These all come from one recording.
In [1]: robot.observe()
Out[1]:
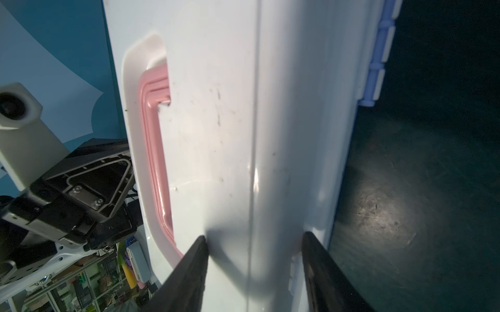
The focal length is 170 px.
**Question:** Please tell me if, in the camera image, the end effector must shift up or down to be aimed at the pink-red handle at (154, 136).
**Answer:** The gripper, to aim squarely at the pink-red handle at (154, 136), must move in the image up.

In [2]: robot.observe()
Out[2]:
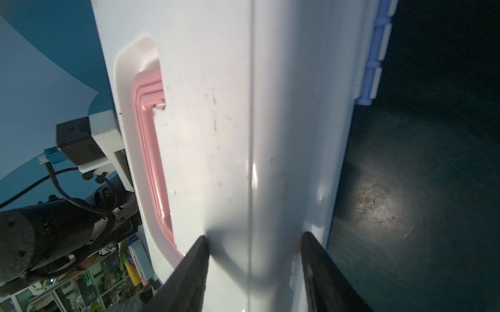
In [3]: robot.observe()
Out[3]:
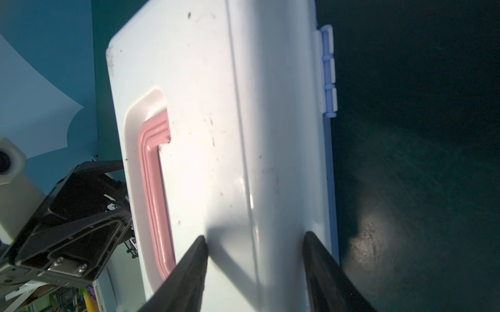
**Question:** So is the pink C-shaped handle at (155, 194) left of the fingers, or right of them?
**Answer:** The pink C-shaped handle at (155, 194) lies to the gripper's left.

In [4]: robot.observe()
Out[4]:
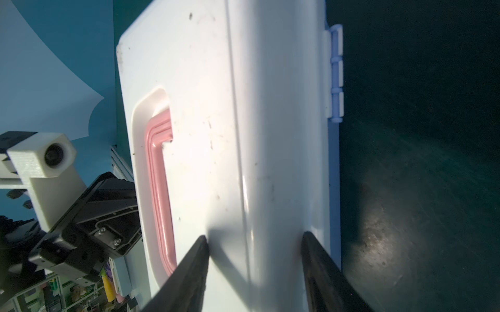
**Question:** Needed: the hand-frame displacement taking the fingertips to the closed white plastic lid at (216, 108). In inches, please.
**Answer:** I can touch the closed white plastic lid at (216, 108) with my fingertips by moving 0.5 in to the left, 2.7 in up and 0.4 in forward.

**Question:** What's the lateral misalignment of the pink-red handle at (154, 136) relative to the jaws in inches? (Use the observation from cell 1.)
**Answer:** Compared with the fingertips, the pink-red handle at (154, 136) sits off to the side by 2.2 in to the left.

